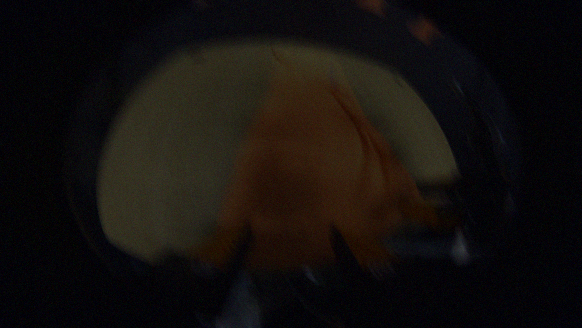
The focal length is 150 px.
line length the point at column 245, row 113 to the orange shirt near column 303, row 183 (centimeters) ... 15
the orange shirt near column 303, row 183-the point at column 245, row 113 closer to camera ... orange shirt near column 303, row 183
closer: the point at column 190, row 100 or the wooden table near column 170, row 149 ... wooden table near column 170, row 149
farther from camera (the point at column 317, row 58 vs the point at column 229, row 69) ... point at column 317, row 58
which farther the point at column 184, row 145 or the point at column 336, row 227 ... point at column 184, row 145
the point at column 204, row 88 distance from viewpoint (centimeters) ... 24
